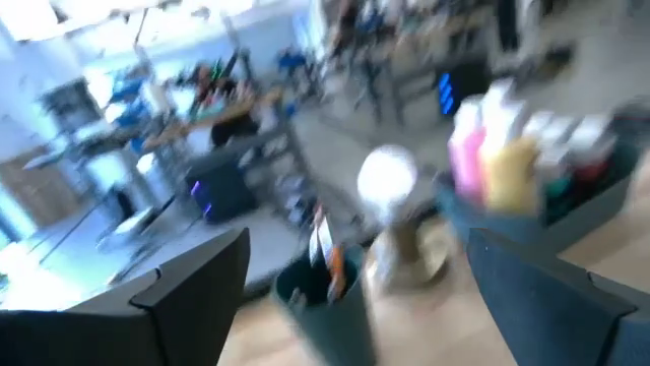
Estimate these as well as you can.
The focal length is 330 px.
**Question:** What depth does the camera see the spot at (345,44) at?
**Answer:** roughly 3.95 m

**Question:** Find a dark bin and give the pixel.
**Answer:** (569,203)

